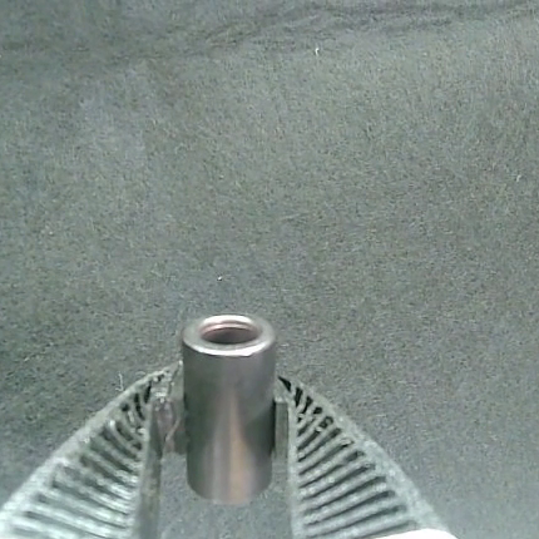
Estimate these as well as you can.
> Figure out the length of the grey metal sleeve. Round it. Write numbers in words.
four centimetres
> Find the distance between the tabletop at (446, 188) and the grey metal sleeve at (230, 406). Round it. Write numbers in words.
seventeen centimetres
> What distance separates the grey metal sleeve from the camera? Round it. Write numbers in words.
twelve centimetres
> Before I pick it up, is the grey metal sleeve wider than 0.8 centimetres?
yes
